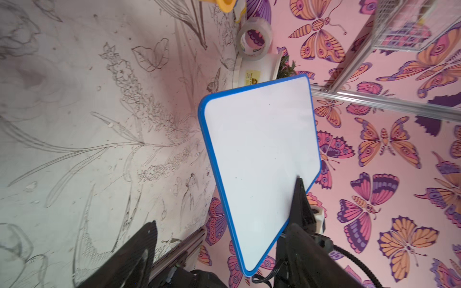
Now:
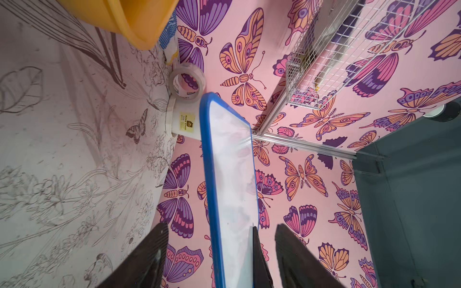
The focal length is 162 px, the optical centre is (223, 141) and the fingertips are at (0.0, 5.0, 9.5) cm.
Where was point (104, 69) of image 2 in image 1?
[195, 34]
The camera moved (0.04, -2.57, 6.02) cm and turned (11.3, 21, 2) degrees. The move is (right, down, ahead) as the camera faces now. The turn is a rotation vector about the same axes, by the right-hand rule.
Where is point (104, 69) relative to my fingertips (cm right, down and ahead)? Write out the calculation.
In image 1: (195, 34)
Lens distortion: small
With the camera's turn undone = (195, 34) rotated by (-11.3, -21, -2) degrees = (130, 66)
Disparity in x = 130 - 104 = 26 px
Pixels from centre = 130 - 223 = -93 px
Depth = (focal length · move right - pixels from centre · move ahead) / disparity = (162 · 0.04 - (-93) · 6.02) / 26 = (6.48 - (-559.86)) / 26 = 566.34 / 26 = 21.8 cm
Right of the camera ≈ -15.9 cm
Down from the camera ≈ -9.1 cm
Offset = (right, down, depth) - fingertips = (-15.9, -9.1, 21.8) - (0.0, 5.0, 9.5) = (-15.9, -14.1, 12.3) cm
Between the fingers? no
